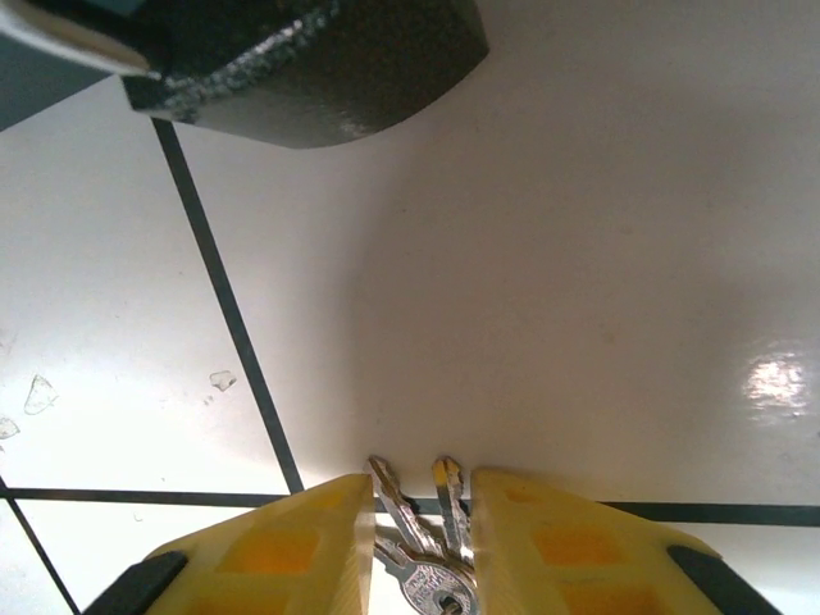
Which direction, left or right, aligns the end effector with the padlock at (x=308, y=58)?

Left

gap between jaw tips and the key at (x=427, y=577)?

0.023m

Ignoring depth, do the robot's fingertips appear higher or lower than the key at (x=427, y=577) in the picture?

Higher

